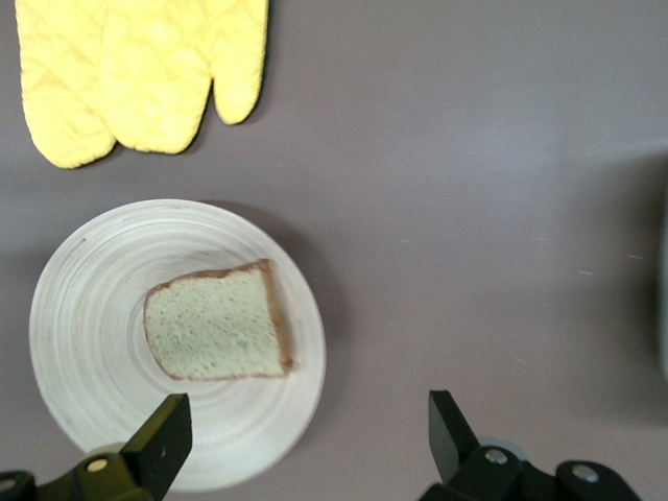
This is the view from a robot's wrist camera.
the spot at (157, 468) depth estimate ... 4.8in
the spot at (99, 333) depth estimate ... 16.6in
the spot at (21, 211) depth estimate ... 16.9in
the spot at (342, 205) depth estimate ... 15.9in
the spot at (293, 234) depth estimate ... 16.3in
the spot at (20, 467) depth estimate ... 18.4in
